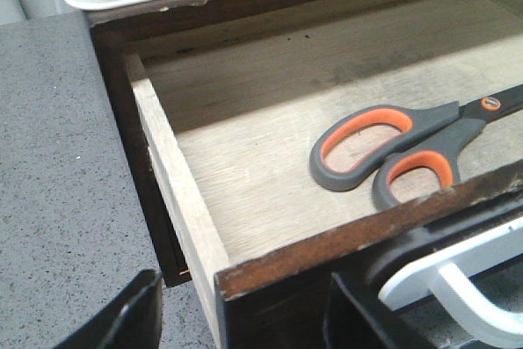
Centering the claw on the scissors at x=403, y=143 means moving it 92 mm to the right and 4 mm up.
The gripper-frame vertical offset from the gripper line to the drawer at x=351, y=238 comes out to 16 mm up.
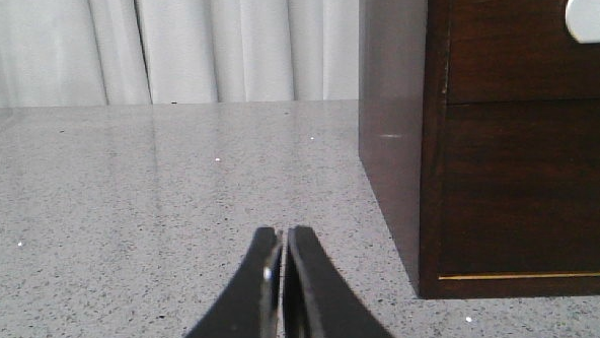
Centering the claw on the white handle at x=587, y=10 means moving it 151 mm to the right and 36 mm up.
